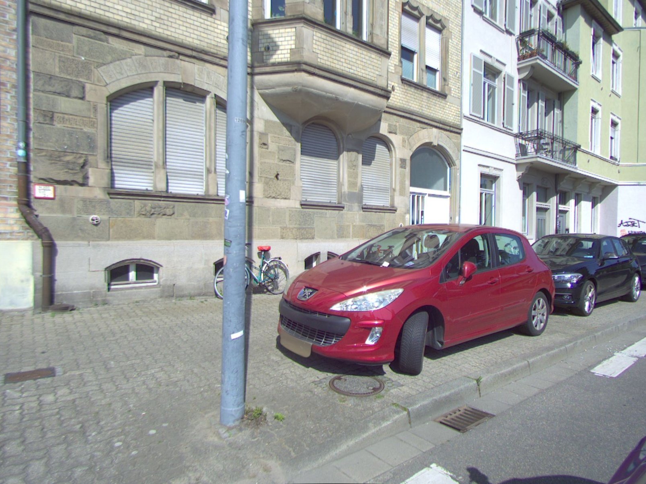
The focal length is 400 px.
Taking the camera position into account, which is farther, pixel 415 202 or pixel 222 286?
pixel 415 202

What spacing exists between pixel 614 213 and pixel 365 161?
702 inches

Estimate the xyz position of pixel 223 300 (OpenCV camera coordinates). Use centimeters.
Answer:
(-177, 101, 726)

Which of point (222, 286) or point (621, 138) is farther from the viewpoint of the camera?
point (621, 138)

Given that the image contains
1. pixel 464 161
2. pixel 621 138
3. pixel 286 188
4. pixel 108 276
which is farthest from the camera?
pixel 621 138

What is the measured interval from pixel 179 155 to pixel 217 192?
948 millimetres

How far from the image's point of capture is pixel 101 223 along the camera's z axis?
652cm

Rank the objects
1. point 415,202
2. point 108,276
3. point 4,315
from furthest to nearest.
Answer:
point 415,202 > point 108,276 > point 4,315

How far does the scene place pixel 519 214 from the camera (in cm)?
1507

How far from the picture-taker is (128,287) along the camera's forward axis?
683cm

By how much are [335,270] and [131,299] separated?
13.4ft

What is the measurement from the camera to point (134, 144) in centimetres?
695

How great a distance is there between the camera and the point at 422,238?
548 cm

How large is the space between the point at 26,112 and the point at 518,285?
7234 millimetres

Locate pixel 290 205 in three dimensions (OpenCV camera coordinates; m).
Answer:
(-0.69, -0.77, 8.67)

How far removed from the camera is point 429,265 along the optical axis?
13.5ft

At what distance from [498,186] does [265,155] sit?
960 cm

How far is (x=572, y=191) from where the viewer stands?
60.9 feet

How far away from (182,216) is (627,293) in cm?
932

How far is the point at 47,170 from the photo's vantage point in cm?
602

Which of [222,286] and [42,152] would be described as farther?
[222,286]

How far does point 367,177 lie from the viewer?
10.3 metres

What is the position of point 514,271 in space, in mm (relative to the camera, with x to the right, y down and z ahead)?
(2433, 363, 5021)
